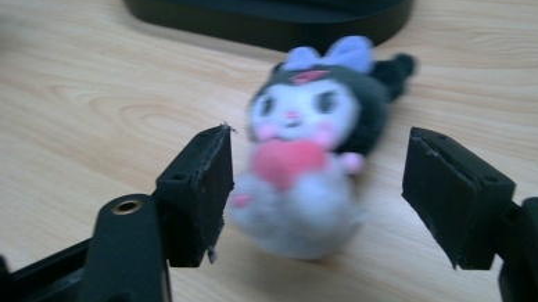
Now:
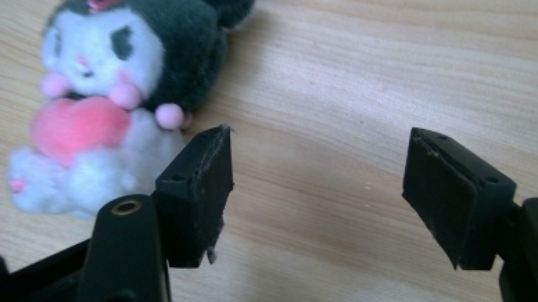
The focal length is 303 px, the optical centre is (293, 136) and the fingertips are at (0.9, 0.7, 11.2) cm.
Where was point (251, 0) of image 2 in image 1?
[403, 87]
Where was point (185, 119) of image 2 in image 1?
[363, 168]
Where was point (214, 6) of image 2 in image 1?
[385, 85]
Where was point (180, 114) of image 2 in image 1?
[362, 162]
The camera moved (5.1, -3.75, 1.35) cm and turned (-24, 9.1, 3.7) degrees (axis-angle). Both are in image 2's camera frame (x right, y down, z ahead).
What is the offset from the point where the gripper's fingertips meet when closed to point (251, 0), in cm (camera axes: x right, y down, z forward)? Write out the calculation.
In image 1: (403, 87)
Lens distortion: small
Without the rotation = (403, 87) rotated by (24, -9.1, -3.7) degrees = (357, -63)
Shift in x = 357 - 251 = 106 px
Pixels from centre = 357 - 293 = 64 px
Depth = (focal length · move right - pixels from centre · move ahead) / shift = (303 · 5.1 - 64 · 1.35) / 106 = (1545.3 - 86.4) / 106 = 1458.9 / 106 = 13.8 cm
Right of the camera = (x - centre x) · depth / focal length = (251 - 293) · 13.8 / 303 = -1.9 cm
Down from the camera = (y - centre y) · depth / focal length = (0 - 136) · 13.8 / 303 = -6.2 cm
From the fingertips = (right, down, depth) - fingertips = (-1.9, -6.2, 13.8) - (0.9, 0.7, 11.2) = (-2.8, -6.9, 2.6) cm
Would the fingertips close on that exact spot? no
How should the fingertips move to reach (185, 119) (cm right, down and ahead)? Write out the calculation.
In image 1: (363, 168)
Lens distortion: small
Without the rotation = (363, 168) rotated by (24, -9.1, -3.7) degrees = (313, 35)
Shift in x = 313 - 185 = 128 px
Pixels from centre = 313 - 293 = 20 px
Depth = (focal length · move right - pixels from centre · move ahead) / shift = (303 · 5.1 - 20 · 1.35) / 128 = (1545.3 - 27) / 128 = 1518.3 / 128 = 11.9 cm
Right of the camera = (x - centre x) · depth / focal length = (185 - 293) · 11.9 / 303 = -4.2 cm
Down from the camera = (y - centre y) · depth / focal length = (119 - 136) · 11.9 / 303 = -0.7 cm
From the fingertips = (right, down, depth) - fingertips = (-4.2, -0.7, 11.9) - (0.9, 0.7, 11.2) = (-5.1, -1.4, 0.7) cm
Would the fingertips close on that exact spot? no
